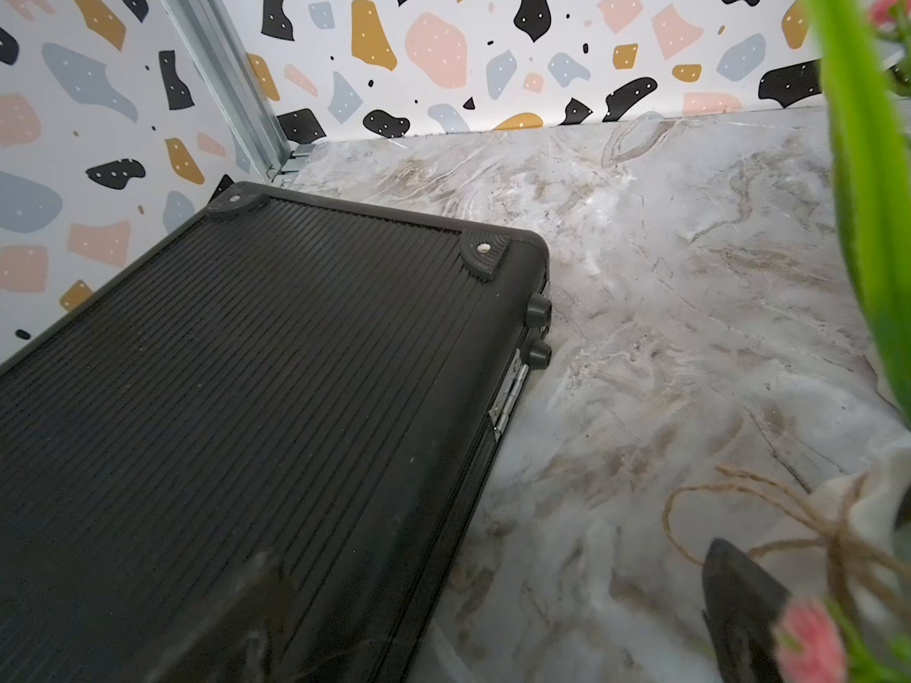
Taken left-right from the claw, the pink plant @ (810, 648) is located 4.9 centimetres to the right.
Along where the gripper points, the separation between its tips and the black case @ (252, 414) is 5.7 centimetres.
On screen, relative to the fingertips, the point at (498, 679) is lower.
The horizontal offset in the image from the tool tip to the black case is 8.8 centimetres to the left.
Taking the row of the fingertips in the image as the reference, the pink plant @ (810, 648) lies below it.
